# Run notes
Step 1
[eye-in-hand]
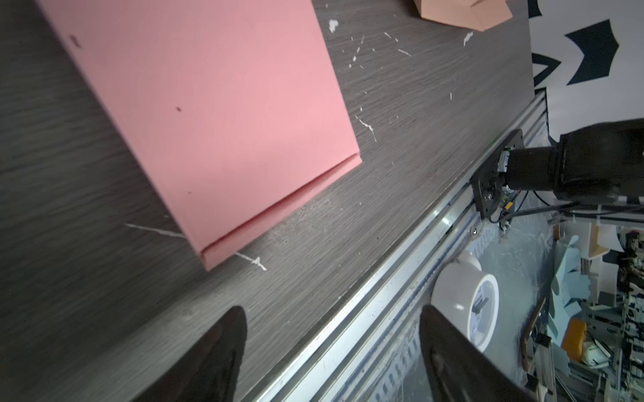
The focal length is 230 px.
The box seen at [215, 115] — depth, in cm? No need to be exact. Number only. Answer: 9
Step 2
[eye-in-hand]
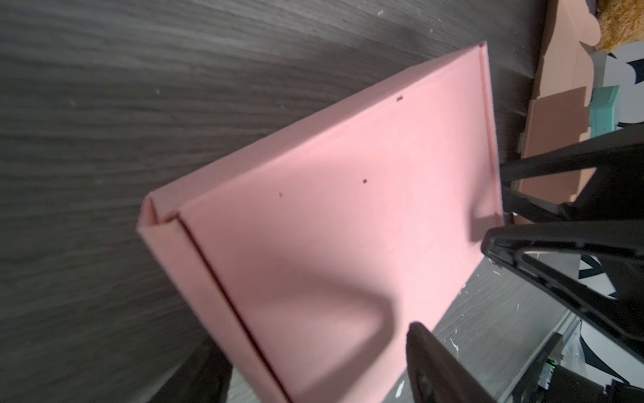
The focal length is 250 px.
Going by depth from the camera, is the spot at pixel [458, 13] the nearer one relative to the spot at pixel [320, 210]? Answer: No
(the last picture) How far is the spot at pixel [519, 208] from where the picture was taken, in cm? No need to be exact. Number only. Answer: 16
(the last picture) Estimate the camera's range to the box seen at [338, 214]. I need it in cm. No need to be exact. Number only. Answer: 8
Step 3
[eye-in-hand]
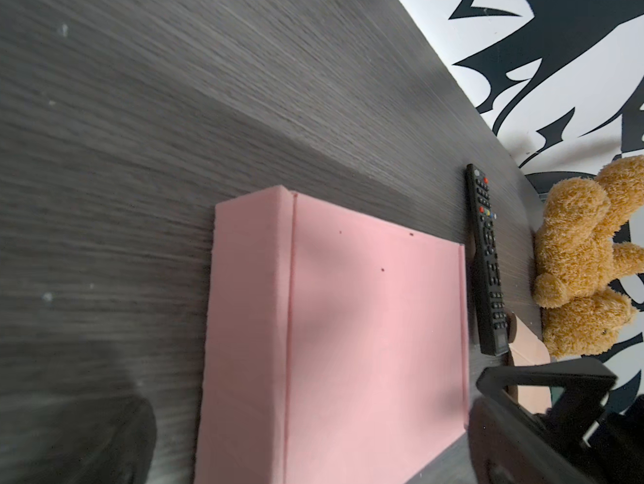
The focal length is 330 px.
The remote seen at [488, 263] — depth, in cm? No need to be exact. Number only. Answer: 32
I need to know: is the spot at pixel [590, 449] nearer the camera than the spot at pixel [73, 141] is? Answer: No
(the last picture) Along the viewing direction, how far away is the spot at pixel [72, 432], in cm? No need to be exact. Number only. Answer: 9
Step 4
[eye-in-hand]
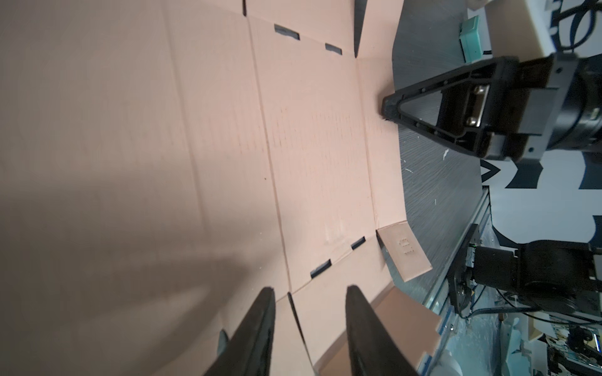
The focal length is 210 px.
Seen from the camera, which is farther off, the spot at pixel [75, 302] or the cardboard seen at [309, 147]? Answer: cardboard seen at [309, 147]
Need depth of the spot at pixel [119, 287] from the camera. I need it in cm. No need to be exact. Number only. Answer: 8
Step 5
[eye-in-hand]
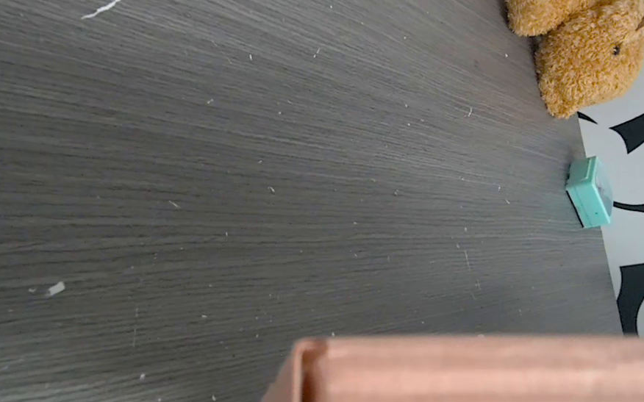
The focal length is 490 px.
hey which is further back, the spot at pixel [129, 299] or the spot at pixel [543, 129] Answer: spot at pixel [543, 129]
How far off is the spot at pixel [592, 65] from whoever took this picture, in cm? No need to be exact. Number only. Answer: 59
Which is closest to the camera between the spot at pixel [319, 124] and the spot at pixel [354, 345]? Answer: spot at pixel [354, 345]
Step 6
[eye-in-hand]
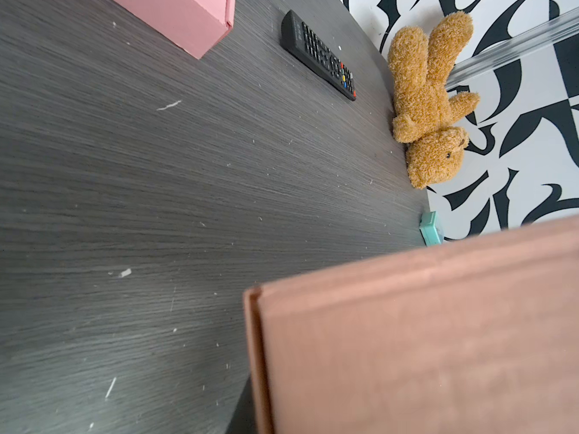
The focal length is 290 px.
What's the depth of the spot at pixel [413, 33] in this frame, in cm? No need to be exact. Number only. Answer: 51
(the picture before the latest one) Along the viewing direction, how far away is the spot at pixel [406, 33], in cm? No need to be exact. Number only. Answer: 41
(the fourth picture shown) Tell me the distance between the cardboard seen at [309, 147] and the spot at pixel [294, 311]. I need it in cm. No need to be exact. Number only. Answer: 10
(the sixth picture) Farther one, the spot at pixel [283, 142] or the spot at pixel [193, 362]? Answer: spot at pixel [283, 142]
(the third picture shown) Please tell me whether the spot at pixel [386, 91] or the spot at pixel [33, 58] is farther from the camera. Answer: spot at pixel [386, 91]
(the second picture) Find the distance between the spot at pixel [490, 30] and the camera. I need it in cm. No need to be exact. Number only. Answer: 20
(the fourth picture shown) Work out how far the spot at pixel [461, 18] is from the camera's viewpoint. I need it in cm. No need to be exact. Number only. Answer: 44
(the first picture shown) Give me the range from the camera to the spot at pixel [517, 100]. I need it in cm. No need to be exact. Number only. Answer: 43
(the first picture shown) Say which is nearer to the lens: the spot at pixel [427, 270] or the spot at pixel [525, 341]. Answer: spot at pixel [427, 270]
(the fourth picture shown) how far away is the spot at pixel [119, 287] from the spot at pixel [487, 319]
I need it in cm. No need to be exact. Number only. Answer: 72
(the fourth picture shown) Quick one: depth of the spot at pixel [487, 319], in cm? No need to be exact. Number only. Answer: 51
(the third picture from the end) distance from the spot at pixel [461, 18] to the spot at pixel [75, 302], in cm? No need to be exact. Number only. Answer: 66
